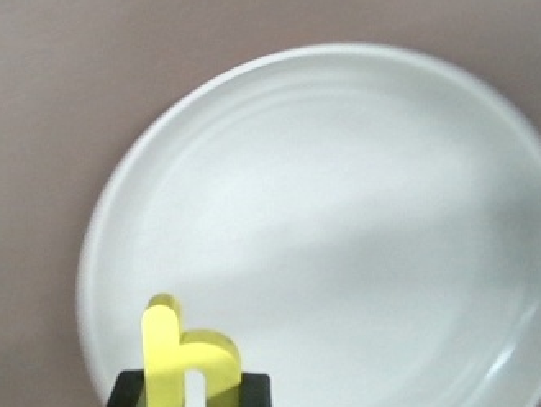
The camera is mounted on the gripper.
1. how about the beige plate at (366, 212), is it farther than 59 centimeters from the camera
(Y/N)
N
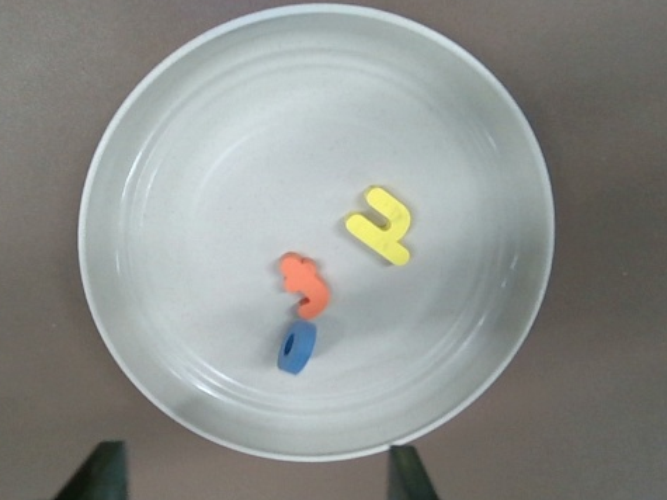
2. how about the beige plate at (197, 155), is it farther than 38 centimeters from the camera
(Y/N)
N
